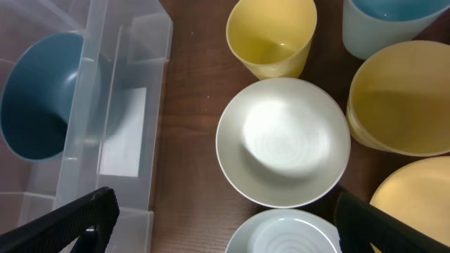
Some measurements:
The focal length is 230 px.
Is the yellow cup @ x=271, y=24 less than 90 millimeters from where the fingers end? Return JSON.
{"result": false}

how far away is the yellow bowl @ x=411, y=197 from the camera in this shot
(Unit: mm) Return JSON.
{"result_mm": 201}

Is the white bowl @ x=283, y=135 less than 400 millimeters away from the gripper tips or not? Return JSON.
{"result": true}

